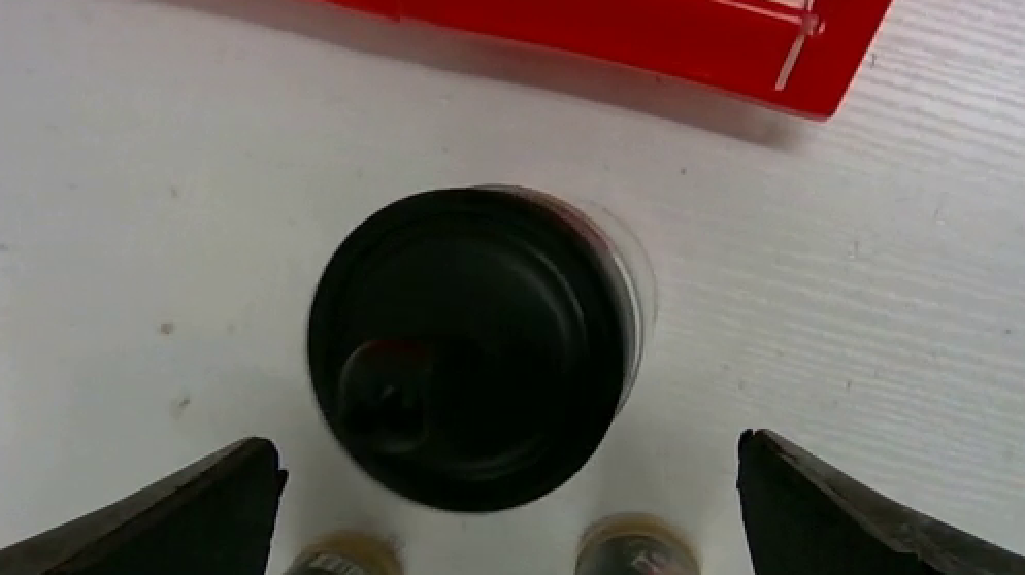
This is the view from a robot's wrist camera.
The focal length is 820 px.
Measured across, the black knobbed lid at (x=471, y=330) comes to 5.9 centimeters.
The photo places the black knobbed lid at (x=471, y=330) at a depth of 13.8 centimeters.
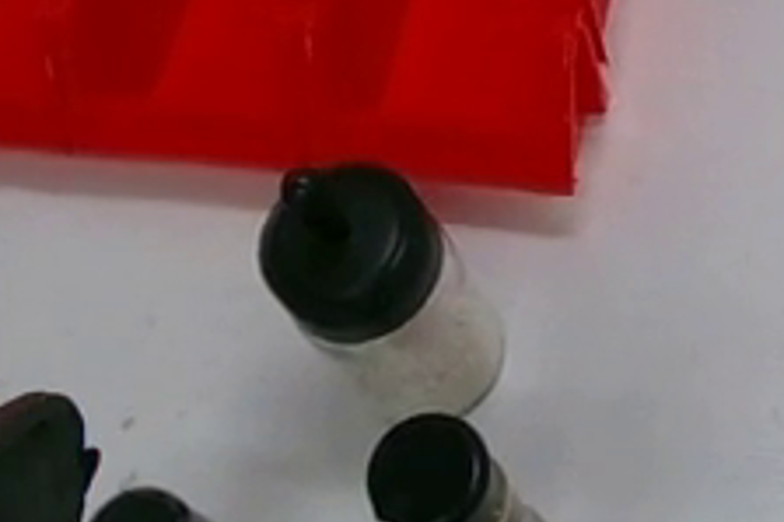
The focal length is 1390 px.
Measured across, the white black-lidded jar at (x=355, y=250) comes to 5.9 centimeters.
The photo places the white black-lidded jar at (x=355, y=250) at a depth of 47.3 centimeters.
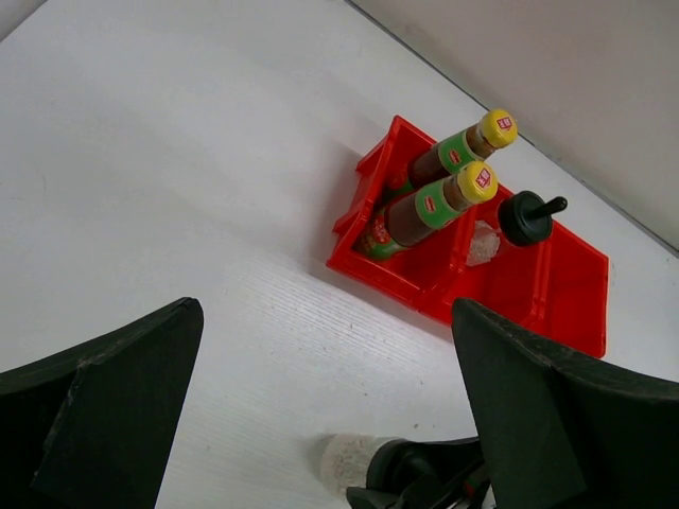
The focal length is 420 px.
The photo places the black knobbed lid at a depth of 45.2 centimeters.
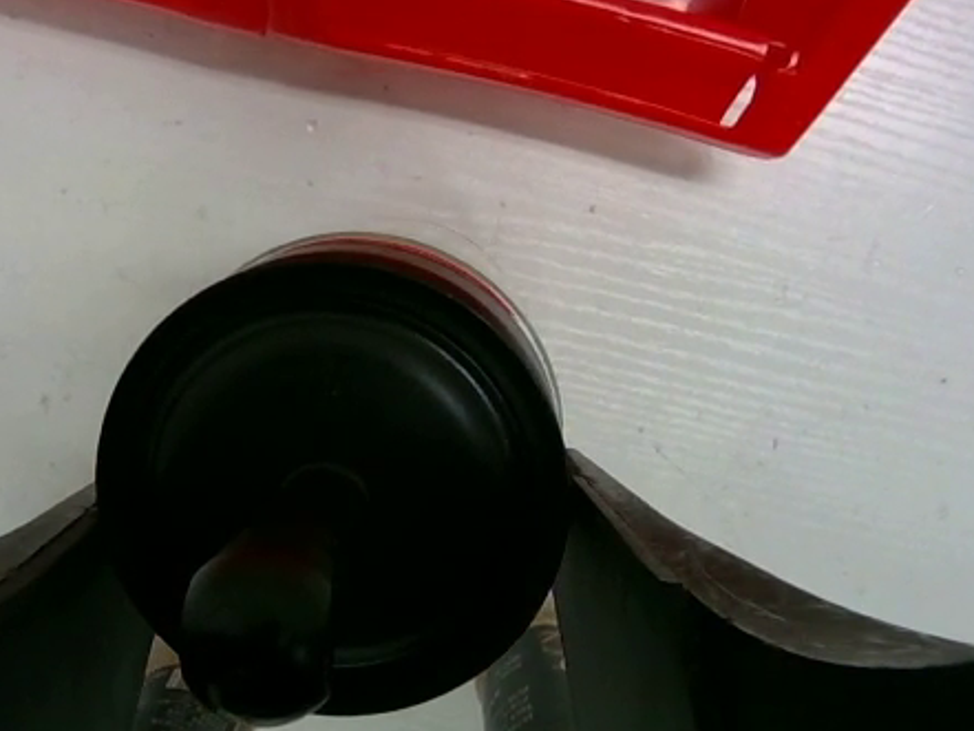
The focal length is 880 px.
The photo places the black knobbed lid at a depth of 11.1 centimeters.
